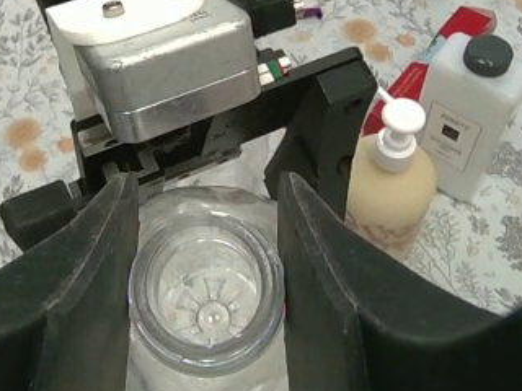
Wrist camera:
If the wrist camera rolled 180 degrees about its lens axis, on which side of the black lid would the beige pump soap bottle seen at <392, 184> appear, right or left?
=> Right.
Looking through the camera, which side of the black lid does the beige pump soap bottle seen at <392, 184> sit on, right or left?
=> Left.
